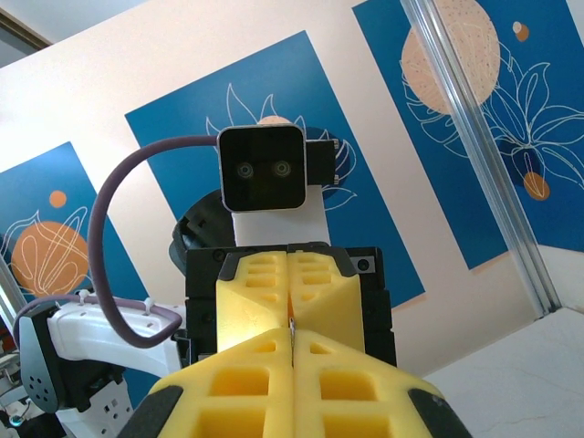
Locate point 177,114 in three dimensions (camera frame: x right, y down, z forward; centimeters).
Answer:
(-23.2, -21.6, 73.7)

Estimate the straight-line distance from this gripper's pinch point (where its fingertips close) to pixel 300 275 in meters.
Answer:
0.037

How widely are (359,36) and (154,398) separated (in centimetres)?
81.6

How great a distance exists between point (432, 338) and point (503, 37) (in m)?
0.601

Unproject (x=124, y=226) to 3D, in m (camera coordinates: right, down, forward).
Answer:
(-0.346, 0.016, 0.745)

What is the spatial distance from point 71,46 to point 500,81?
83.4 cm

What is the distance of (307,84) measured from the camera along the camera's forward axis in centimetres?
74.6

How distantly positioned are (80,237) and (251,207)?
0.701m

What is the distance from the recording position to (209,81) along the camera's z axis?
29.00 inches

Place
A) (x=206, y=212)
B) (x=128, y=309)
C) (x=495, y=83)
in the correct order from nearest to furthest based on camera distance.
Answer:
(x=206, y=212)
(x=128, y=309)
(x=495, y=83)

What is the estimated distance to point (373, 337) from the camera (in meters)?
0.170

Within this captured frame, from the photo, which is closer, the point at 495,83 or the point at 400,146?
the point at 495,83

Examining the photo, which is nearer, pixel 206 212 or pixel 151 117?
pixel 206 212

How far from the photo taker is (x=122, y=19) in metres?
0.721

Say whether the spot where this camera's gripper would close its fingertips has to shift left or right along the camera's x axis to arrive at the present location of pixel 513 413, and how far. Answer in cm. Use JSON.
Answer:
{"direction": "right", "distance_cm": 34.1}

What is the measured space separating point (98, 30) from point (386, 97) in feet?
1.992

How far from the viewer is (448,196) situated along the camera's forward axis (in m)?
0.772

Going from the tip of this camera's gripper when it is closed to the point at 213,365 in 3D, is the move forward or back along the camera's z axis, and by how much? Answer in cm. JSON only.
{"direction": "back", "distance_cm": 2.3}

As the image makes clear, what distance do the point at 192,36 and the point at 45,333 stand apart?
614 millimetres

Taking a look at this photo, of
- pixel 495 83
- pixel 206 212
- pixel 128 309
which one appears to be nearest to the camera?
pixel 206 212

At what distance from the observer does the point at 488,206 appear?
77.7 cm

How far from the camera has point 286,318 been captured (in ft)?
0.318

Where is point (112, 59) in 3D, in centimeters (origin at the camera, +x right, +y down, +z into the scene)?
(-36.2, -32.5, 72.5)

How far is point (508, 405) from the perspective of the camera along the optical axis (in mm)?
562

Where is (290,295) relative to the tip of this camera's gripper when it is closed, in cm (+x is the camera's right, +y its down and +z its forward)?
(-0.1, -1.0, 1.7)

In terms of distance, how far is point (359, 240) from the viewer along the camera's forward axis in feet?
2.518
